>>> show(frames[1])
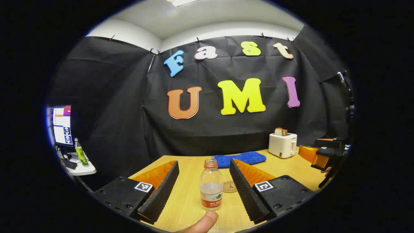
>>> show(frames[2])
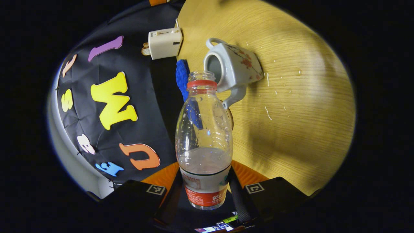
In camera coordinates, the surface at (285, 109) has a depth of 11 cm.
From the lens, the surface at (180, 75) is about 42 cm away.
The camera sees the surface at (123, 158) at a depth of 54 cm.
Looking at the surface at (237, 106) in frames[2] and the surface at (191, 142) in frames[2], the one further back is the surface at (237, 106) in frames[2].
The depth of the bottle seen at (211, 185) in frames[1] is 16 cm.
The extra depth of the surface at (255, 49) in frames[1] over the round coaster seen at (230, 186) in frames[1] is 40 cm.
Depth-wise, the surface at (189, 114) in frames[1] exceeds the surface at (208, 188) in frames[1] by 57 cm.
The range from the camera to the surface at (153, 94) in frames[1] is 79 cm.
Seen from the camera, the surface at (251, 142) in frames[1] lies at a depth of 67 cm.
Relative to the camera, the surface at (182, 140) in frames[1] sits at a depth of 72 cm.
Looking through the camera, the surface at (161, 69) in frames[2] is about 49 cm away.
